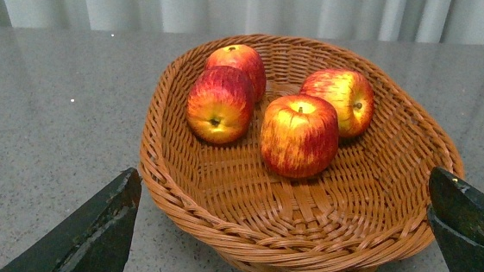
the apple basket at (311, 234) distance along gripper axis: 9.2 centimetres.
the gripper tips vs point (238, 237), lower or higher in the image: Higher.
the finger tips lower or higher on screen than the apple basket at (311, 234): Higher.
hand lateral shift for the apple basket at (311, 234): Right 3.7 centimetres.
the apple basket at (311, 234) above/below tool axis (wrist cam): Down 14.2 centimetres.
